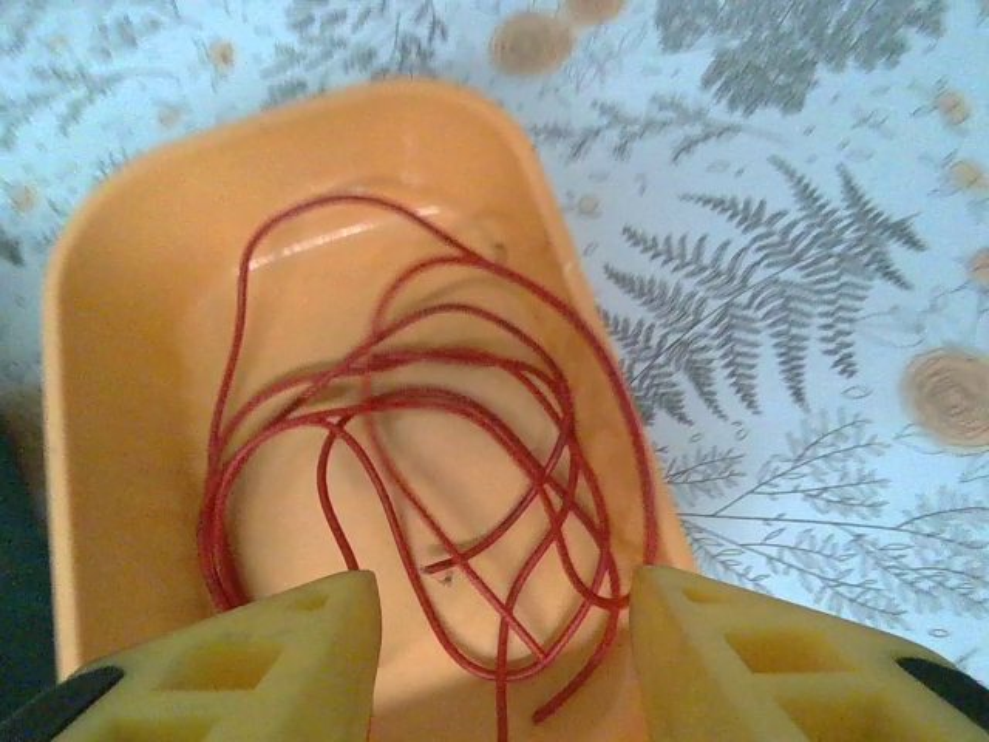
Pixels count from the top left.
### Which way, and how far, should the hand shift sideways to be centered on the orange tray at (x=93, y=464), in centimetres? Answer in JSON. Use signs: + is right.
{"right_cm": -12.4}

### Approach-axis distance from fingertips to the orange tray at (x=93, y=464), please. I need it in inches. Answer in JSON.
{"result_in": 3.3}

